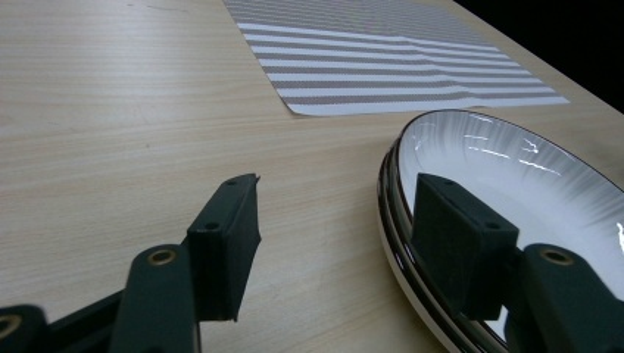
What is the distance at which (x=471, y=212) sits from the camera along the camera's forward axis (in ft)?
0.252

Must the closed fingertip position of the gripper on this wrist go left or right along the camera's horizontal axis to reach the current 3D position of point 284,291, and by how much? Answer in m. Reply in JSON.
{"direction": "left", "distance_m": 0.023}

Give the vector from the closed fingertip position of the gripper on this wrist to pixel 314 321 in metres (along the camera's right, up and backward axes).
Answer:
(-0.009, -0.059, -0.033)

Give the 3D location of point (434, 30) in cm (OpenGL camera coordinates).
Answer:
(19.3, 23.1, -50.0)

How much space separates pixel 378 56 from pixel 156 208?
0.981 feet

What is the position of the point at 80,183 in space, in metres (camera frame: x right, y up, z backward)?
(-0.116, -0.003, -0.159)

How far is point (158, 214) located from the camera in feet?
0.525

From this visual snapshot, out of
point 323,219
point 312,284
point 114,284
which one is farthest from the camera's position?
point 323,219

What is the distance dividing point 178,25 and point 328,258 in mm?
250

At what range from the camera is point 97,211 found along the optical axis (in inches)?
5.99

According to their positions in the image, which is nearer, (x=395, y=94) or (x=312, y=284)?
(x=312, y=284)

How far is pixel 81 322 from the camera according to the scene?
0.194 ft

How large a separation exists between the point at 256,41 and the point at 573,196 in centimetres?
28.6

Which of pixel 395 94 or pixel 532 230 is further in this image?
pixel 395 94

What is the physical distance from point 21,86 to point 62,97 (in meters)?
0.023

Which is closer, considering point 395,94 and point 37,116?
point 37,116

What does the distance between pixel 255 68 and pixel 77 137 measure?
0.148 metres

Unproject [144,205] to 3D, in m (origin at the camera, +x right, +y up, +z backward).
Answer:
(-0.085, -0.014, -0.161)

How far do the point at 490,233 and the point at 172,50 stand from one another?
26.9 centimetres

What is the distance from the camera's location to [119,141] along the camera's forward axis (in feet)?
0.600

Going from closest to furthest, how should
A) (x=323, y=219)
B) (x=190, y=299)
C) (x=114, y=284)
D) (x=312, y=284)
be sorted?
1. (x=190, y=299)
2. (x=114, y=284)
3. (x=312, y=284)
4. (x=323, y=219)

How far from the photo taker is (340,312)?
15.3 cm

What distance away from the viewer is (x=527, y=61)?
0.539m

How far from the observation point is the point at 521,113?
37.7 cm

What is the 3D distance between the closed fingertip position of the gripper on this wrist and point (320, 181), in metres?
0.094

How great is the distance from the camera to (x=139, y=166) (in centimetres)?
17.5

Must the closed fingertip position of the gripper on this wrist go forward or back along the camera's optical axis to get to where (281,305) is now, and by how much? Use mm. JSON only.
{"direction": "forward", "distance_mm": 33}
